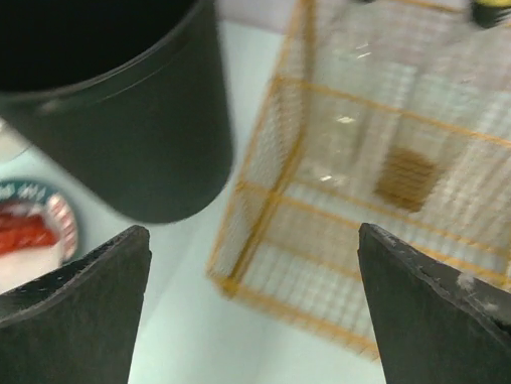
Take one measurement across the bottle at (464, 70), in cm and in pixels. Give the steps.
Physical size ≈ 5.1 cm
Endpoints: (425, 56), (496, 83)
Size in pixels = sqrt((496 - 425)^2 + (83 - 56)^2) = 76 px
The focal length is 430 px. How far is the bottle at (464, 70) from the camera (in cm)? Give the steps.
Distance = focal length * physical size / size in pixels = 430 * 5.1 / 76 = 28.9 cm
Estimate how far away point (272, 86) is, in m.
0.342
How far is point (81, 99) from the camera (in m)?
0.269
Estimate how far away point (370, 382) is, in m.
0.414
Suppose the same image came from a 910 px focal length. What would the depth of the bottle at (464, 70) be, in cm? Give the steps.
Distance = focal length * physical size / size in pixels = 910 * 5.1 / 76 = 61.1 cm
